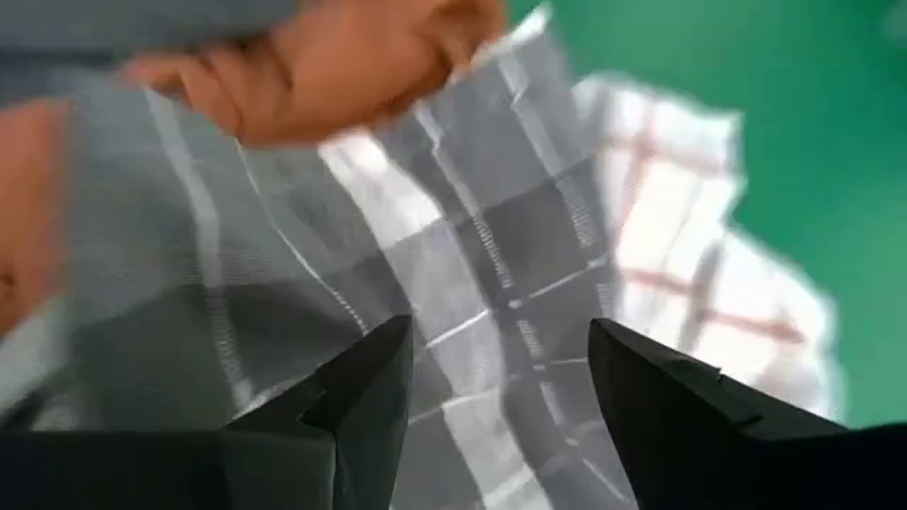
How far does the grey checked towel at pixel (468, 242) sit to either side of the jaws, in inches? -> 0.3 to the left
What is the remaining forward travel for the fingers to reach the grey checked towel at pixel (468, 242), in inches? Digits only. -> 1.9
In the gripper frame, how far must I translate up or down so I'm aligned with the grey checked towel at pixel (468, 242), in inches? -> 0.3 up
